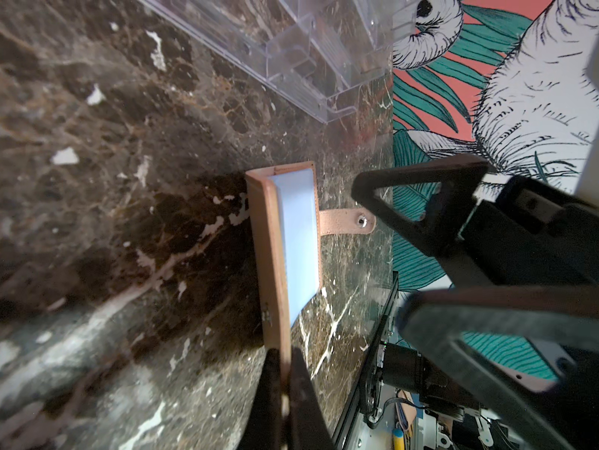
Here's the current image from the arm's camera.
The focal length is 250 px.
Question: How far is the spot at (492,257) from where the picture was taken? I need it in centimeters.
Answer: 15.4

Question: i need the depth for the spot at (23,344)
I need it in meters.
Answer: 0.063

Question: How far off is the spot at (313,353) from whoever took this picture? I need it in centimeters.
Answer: 23.5

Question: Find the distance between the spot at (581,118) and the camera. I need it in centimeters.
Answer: 52.2

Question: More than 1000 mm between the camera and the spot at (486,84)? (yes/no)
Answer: No.

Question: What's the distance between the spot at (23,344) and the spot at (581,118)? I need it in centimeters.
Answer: 80.3

